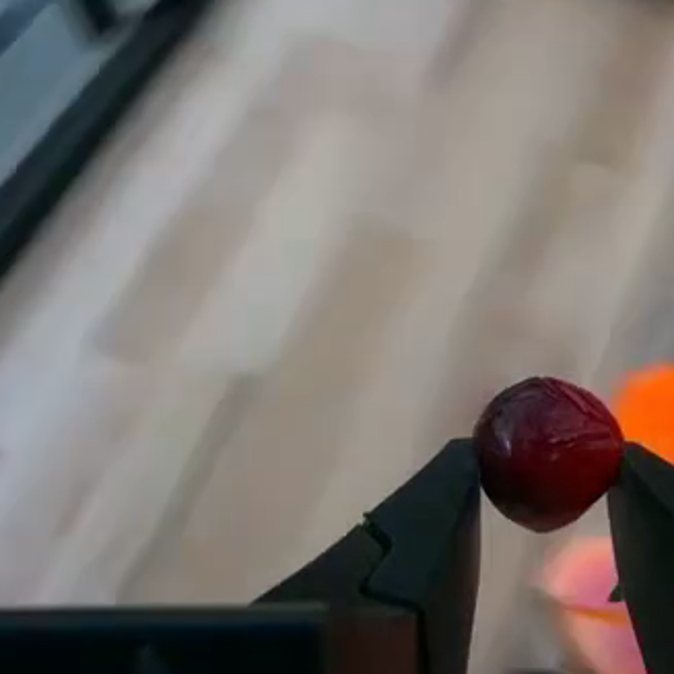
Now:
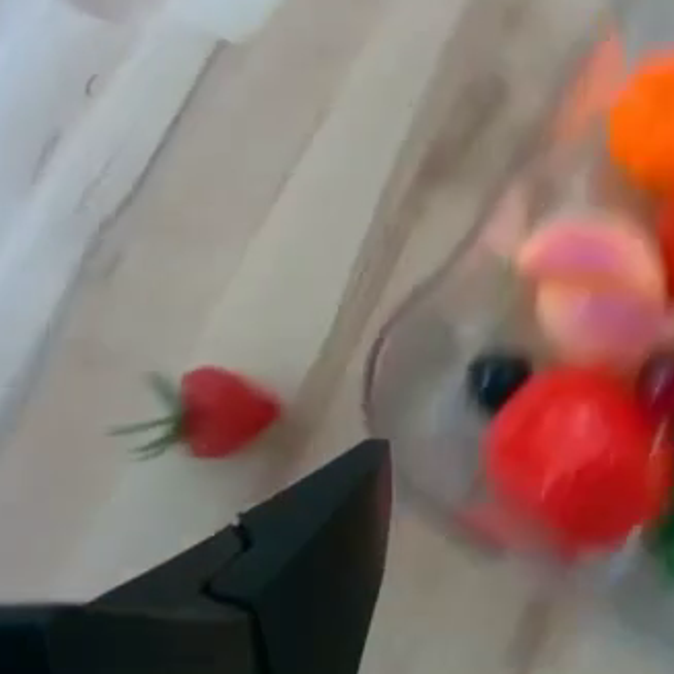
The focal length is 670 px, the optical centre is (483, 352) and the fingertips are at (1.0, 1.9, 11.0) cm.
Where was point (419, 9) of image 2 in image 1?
[418, 332]
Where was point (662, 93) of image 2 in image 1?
[651, 403]
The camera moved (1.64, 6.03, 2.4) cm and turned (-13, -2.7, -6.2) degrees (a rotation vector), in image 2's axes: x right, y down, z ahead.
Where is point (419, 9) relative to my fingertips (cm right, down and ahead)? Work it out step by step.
Match in image 1: (418, 332)
Lens distortion: small
Without the rotation = (418, 332) rotated by (13, 2.7, 6.2) degrees = (459, 171)
Parallax in y = 171 - 9 = 162 px
Pixels from centre = 171 - 352 = -181 px
Depth = (focal length * move down - pixels from centre * move ahead) / parallax = (670 * 6.03 - (-181) * 2.4) / 162 = (4040.1 - (-434.4)) / 162 = 4474.5 / 162 = 27.6 cm
Right of the camera ≈ -2.7 cm
Down from the camera ≈ -14.3 cm
Offset = (right, down, depth) - fingertips = (-2.7, -14.3, 27.6) - (1.0, 1.9, 11.0) = (-3.7, -16.2, 16.6) cm
Would the fingertips close on that exact spot? no
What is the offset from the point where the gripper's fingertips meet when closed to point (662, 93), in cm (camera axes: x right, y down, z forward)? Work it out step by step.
Match in image 1: (651, 403)
Lens distortion: small
Without the rotation = (651, 403) rotated by (13, 2.7, 6.2) degrees = (688, 270)
Parallax in y = 270 - 93 = 177 px
Pixels from centre = 270 - 352 = -82 px
Depth = (focal length * move down - pixels from centre * move ahead) / parallax = (670 * 6.03 - (-82) * 2.4) / 177 = (4040.1 - (-196.8)) / 177 = 4236.9 / 177 = 23.9 cm
Right of the camera ≈ 6.5 cm
Down from the camera ≈ -9.4 cm
Offset = (right, down, depth) - fingertips = (6.5, -9.4, 23.9) - (1.0, 1.9, 11.0) = (5.5, -11.3, 12.9) cm
Would the fingertips close on that exact spot? no
